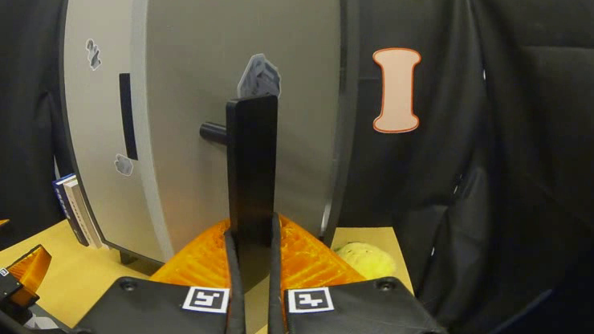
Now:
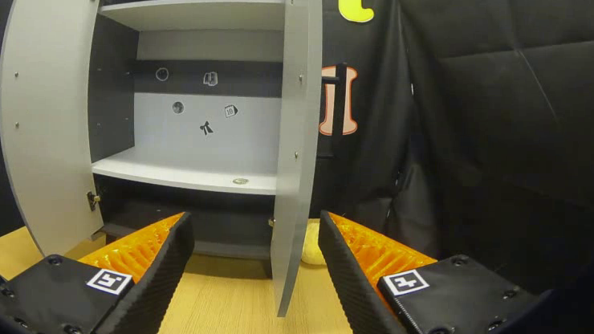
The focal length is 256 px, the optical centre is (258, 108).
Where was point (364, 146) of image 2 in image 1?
[424, 144]
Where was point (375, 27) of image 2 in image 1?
[439, 2]
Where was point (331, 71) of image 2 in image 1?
[387, 53]
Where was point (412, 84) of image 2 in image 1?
[485, 74]
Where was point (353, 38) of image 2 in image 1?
[414, 13]
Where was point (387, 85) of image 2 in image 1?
[453, 72]
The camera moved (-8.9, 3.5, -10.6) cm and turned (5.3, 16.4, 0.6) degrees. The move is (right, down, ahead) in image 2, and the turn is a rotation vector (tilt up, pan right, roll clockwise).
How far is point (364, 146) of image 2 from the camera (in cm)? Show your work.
Same point in image 1: (424, 144)
Lens distortion: too large to triangulate
Estimated depth ≈ 103.3 cm
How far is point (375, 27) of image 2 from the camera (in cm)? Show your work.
Same point in image 1: (439, 2)
Lens distortion: too large to triangulate
Estimated depth ≈ 102.7 cm
